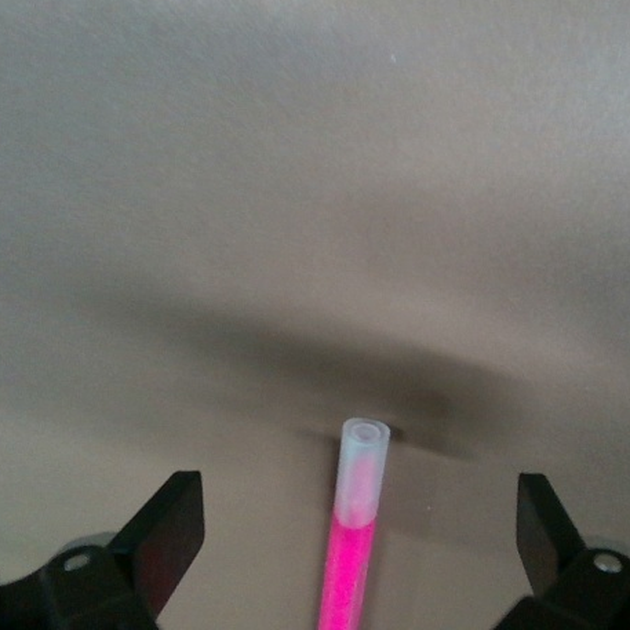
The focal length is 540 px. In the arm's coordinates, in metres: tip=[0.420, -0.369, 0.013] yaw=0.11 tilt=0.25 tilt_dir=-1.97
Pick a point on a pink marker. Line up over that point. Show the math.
Pink marker: at (364, 436)
Spot straight below the gripper: (370, 472)
Gap right in the picture ~ -0.002 m
Gap up in the picture ~ 0.013 m
Picture right, in the arm's axes = (cos(yaw), sin(yaw)) = (cos(0.11), sin(0.11)) = (0.994, 0.110)
Picture up, in the arm's axes = (-sin(yaw), cos(yaw)) = (-0.110, 0.994)
Move = gap right * picture right + gap up * picture up = -0.002 * (0.994, 0.110) + 0.013 * (-0.110, 0.994) = (-0.003, 0.013) m
Goal = tip + move = (0.420, -0.369) + (-0.003, 0.013) = (0.417, -0.356) m
Length of the move = sqrt((-0.003)**2 + 0.013**2) = 0.013 m
Lined up already (within 0.02 m)? 0.013 < 0.02, so yes
